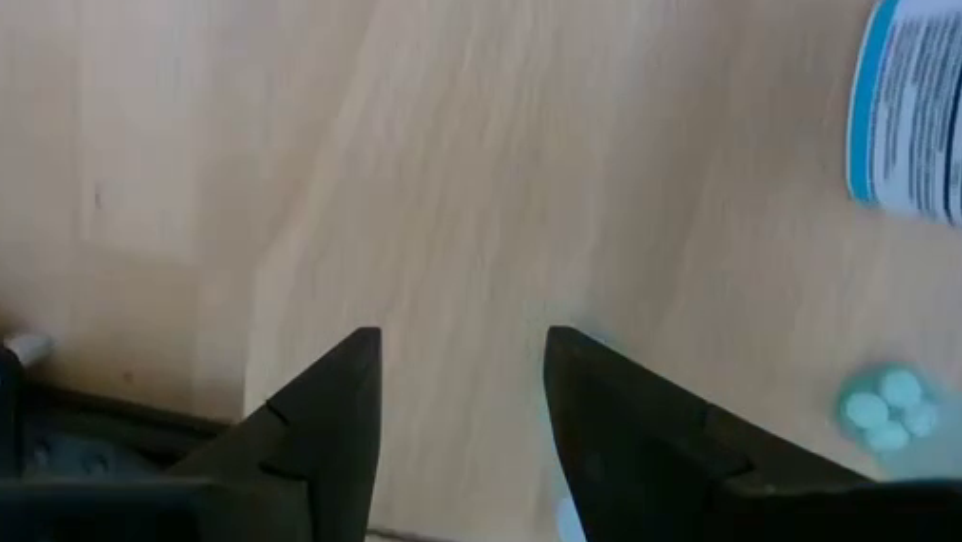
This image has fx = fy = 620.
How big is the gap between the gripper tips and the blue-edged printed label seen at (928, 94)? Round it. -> 10 cm
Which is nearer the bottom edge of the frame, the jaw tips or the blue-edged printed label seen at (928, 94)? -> the jaw tips
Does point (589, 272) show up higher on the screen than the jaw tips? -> yes
